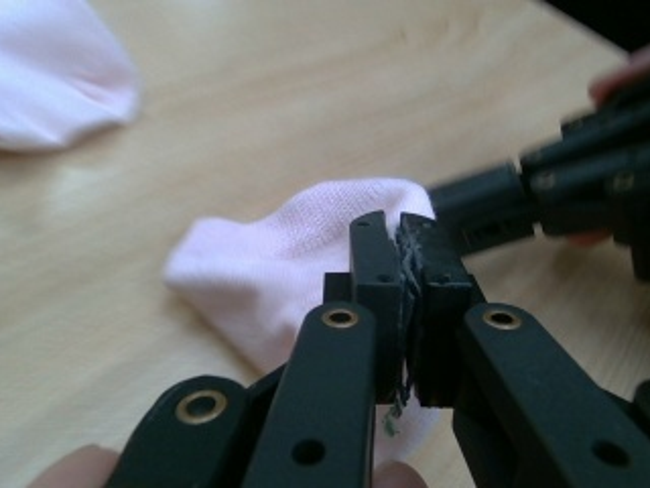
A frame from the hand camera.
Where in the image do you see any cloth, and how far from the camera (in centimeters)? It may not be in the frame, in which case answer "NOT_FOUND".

(267,271), 11.6 centimetres

